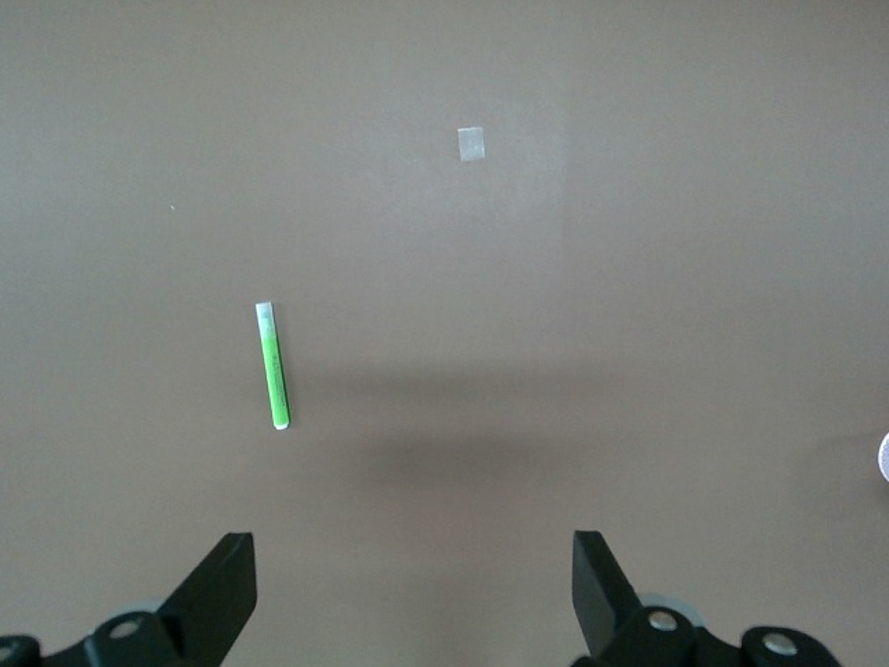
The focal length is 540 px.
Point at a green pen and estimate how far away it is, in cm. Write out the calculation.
Position in the image: (264, 309)
Edges: (263, 304), (282, 429)
Apparent size = √((282 − 263)² + (429 − 304)²) = 126 px
Real size ≈ 13.1 cm
Distance from the camera = focal length × real size / apparent size = 540 × 13.1 / 126 = 56.1 cm
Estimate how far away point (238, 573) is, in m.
0.139
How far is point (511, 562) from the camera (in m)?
0.583
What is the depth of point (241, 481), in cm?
57.9
